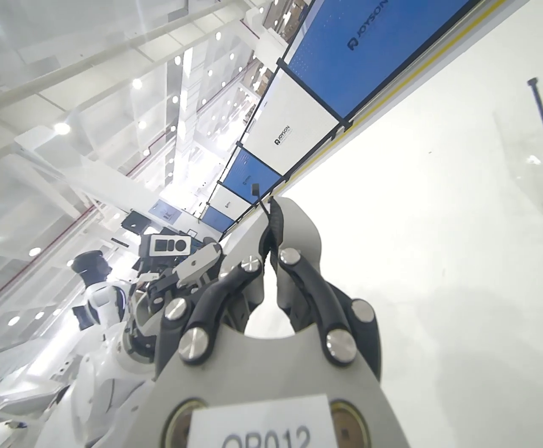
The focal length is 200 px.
Q: please estimate depth for the surface at (437, 50)
A. 1.6 m
B. 3.2 m
C. 6.5 m
A: A
Q: Please tell me the depth of the surface at (122, 12) as seen from the camera.
A. 1.0 m
B. 5.2 m
C. 3.0 m
D. 1.7 m
A: B
Q: What's the straight distance from the surface at (345, 169) over to the surface at (295, 129)?
A. 9.2 m
B. 2.4 m
C. 3.7 m
D. 5.8 m
A: B
Q: So how far is the surface at (122, 12) from the surface at (380, 40)?
A. 7.5 m
B. 2.2 m
C. 4.1 m
A: A
Q: Tell me the distance from the viewpoint to the surface at (127, 139).
A. 3.6 m
B. 6.7 m
A: B
